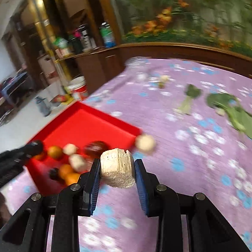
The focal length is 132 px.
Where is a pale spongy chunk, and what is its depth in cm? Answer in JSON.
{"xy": [117, 167], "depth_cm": 10.2}
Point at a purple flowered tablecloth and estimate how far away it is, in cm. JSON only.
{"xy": [204, 172], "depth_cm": 19.2}
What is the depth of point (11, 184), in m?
0.26
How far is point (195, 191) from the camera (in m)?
0.17
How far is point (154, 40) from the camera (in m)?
1.07
